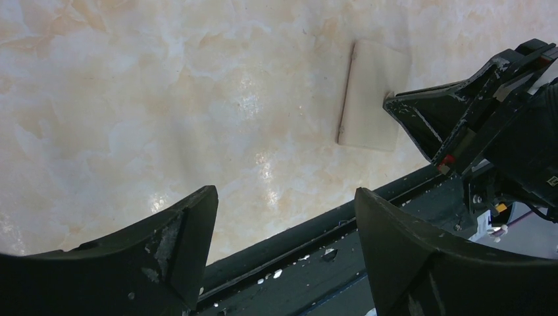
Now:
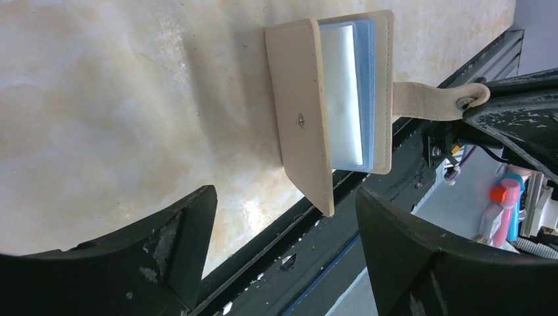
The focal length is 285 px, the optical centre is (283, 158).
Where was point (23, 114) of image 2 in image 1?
[201, 92]
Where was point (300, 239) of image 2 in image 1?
[343, 237]
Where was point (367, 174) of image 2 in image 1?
[407, 200]
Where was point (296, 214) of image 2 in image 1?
[342, 218]
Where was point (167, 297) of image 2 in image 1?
on the gripper
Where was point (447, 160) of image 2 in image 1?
[489, 212]
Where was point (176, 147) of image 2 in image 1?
[271, 134]
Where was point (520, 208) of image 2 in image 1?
out of view
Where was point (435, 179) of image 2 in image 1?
[476, 228]
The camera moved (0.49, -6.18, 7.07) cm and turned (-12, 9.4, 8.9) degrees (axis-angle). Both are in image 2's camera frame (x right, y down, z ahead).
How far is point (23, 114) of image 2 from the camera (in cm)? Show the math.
In image 1: (201, 92)
Lens distortion: small
With the camera's turn undone = (201, 92) rotated by (12, -9.4, -8.9) degrees = (123, 38)
Parallax in x = 123 - 23 = 100 px
Pixels from centre = 123 - 283 = -160 px
Depth = (focal length × move right - pixels from centre × move ahead) / parallax = (285 × 0.49 - (-160) × 7.07) / 100 = (139.65 - (-1131.2)) / 100 = 1270.85 / 100 = 12.7 cm
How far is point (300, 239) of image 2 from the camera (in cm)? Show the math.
In image 1: (343, 237)
Lens distortion: small
With the camera's turn undone = (343, 237) rotated by (12, -9.4, -8.9) degrees = (301, 168)
Parallax in y = 168 - 239 = -71 px
Pixels from centre = 168 - 158 = 10 px
Depth = (focal length × move down - pixels from centre × move ahead) / parallax = (285 × (-6.18) - 10 × 7.07) / (-71) = (-1761.3 - 70.7) / (-71) = -1832 / (-71) = 25.8 cm
